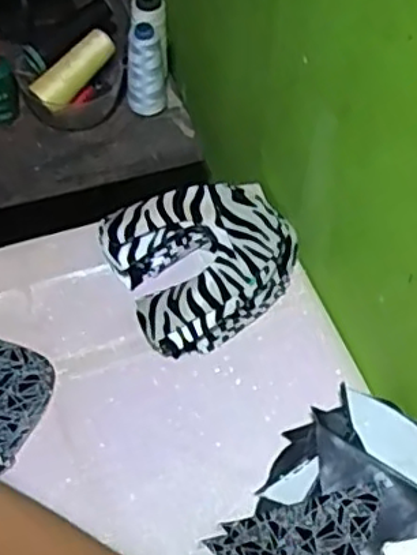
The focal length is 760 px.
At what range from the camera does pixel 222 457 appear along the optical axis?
0.702m

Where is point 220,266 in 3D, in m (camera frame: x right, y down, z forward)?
(0.012, -0.010, 0.746)

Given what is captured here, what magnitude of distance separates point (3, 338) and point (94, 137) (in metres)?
0.323

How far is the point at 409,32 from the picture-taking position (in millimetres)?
529

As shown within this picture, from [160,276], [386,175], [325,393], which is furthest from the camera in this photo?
[160,276]

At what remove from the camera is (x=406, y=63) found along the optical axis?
1.778 ft

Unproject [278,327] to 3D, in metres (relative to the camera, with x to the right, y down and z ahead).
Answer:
(0.074, 0.053, 0.790)

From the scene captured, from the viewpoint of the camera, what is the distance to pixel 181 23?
122.5 cm

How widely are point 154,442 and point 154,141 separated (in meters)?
0.416

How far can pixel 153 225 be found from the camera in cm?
77.8

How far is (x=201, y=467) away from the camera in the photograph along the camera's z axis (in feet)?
2.285

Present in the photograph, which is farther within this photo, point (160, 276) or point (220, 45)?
point (220, 45)

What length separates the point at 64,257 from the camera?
2.662ft

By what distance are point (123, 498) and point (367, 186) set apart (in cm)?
35.3

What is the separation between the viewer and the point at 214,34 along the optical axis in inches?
45.10

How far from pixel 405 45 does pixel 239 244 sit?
28.9 cm

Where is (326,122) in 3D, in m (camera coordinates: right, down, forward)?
(0.108, -0.141, 0.695)

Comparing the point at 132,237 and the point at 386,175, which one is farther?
the point at 132,237

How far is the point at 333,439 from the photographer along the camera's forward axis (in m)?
0.674

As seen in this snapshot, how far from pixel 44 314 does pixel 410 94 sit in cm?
42.1

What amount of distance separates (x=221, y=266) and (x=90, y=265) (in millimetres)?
150

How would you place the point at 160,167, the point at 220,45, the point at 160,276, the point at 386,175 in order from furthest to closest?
the point at 220,45 > the point at 160,167 > the point at 160,276 > the point at 386,175

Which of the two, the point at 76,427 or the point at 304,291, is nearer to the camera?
the point at 76,427
